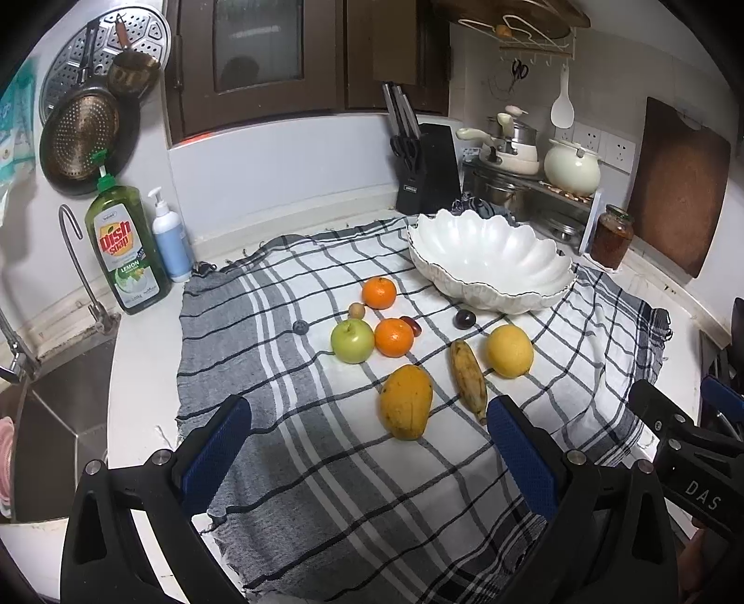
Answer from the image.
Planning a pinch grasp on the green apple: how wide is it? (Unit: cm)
about 4.7 cm
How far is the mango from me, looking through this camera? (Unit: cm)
about 25.0 cm
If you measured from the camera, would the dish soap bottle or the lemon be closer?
the lemon
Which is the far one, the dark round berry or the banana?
the dark round berry
